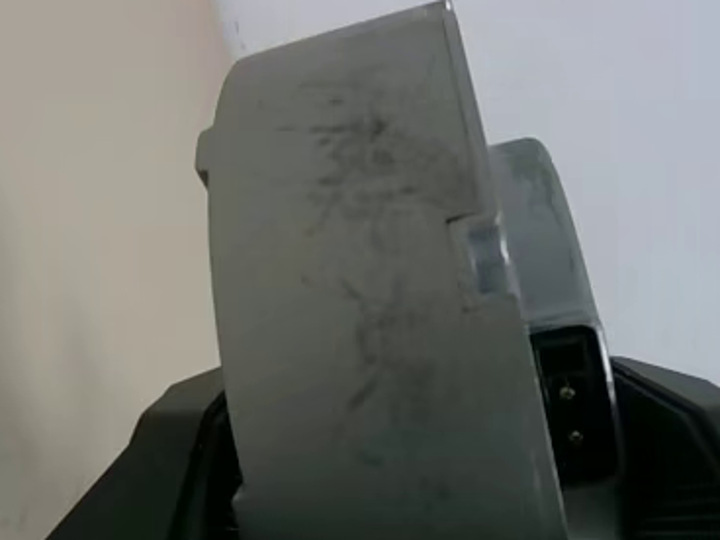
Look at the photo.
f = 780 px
the depth at the spot at pixel (x=300, y=116), in centimeters? Reply in plain English. -> Looks like 8.4 cm.
Depth estimate for the spot at pixel (x=272, y=87), please. (in centimeters) Reply in plain English. -> The depth is 8.8 cm.
camera to the spot at pixel (x=270, y=392) distance pls
(in centimeters) Reply in plain English. -> The depth is 7.1 cm.
